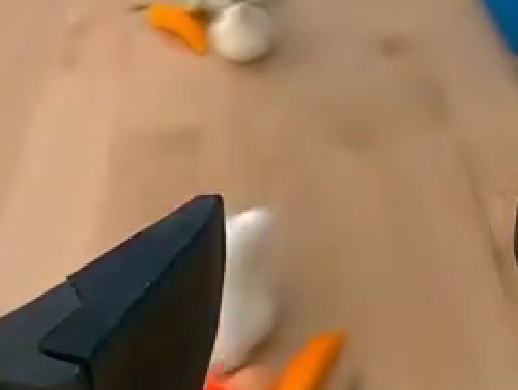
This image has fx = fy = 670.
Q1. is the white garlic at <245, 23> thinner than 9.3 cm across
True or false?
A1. True.

